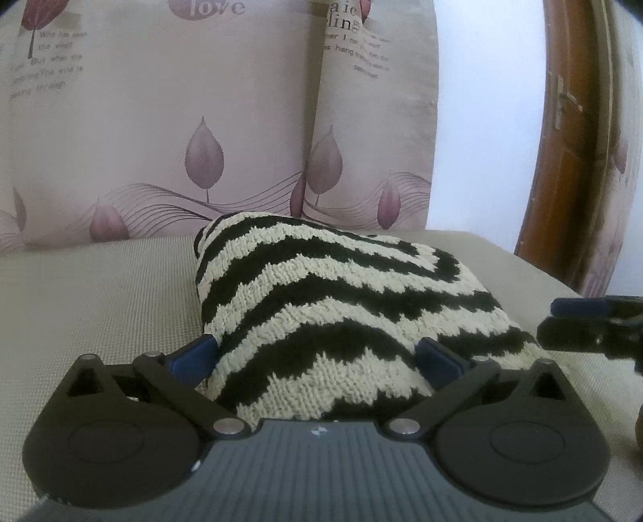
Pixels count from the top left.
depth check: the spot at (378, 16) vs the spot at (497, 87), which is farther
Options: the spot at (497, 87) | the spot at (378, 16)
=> the spot at (497, 87)
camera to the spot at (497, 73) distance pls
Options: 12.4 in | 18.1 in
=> 18.1 in
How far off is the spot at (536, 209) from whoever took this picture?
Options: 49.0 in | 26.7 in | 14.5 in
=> 26.7 in
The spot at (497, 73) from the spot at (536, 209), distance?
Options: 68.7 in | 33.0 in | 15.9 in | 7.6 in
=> 15.9 in
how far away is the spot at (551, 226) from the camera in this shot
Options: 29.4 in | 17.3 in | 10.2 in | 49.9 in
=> 29.4 in
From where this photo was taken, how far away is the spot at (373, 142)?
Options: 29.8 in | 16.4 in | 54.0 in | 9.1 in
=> 16.4 in
